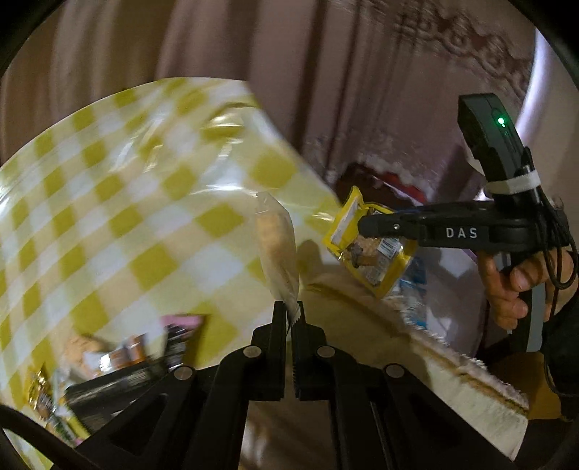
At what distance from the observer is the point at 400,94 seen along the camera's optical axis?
41.65 inches

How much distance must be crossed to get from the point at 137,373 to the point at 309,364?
0.158 metres

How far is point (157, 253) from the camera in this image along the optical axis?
0.258m

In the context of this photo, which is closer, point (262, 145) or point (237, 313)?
point (237, 313)

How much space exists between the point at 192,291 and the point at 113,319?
109 millimetres

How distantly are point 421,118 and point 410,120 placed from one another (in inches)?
3.31

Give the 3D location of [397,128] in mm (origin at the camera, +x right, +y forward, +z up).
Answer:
(779, 1250, 846)

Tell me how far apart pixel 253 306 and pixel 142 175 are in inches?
12.65

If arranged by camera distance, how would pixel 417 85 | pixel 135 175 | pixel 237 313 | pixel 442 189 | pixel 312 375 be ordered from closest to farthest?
pixel 312 375
pixel 237 313
pixel 135 175
pixel 417 85
pixel 442 189

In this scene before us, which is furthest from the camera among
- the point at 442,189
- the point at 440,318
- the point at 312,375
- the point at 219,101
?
the point at 442,189

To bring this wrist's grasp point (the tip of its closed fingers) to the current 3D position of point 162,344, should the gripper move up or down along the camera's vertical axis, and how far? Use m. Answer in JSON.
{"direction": "down", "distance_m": 0.063}

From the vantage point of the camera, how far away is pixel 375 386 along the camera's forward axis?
0.209 feet

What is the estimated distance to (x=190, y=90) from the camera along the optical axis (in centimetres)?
30.7

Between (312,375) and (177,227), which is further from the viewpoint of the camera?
(177,227)

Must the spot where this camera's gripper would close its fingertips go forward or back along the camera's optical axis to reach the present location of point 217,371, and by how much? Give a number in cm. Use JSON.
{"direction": "back", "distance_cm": 6.2}

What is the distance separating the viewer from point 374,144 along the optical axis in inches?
57.09

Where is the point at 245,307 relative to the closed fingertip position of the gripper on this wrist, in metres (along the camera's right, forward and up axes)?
(-0.043, 0.102, -0.027)

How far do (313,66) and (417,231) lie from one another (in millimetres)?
861

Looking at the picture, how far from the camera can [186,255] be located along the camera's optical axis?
262mm

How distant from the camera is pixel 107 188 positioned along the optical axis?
307mm

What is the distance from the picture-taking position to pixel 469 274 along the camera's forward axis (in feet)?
1.323

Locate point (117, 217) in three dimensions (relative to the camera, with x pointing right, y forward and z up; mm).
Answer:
(-273, 283, 52)

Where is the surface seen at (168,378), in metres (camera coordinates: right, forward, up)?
(-0.041, 0.061, -0.045)

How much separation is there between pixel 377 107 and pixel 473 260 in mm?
1334

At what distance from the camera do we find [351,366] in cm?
7.1

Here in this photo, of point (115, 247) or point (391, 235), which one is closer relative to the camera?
point (391, 235)

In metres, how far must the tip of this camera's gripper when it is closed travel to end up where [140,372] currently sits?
0.140
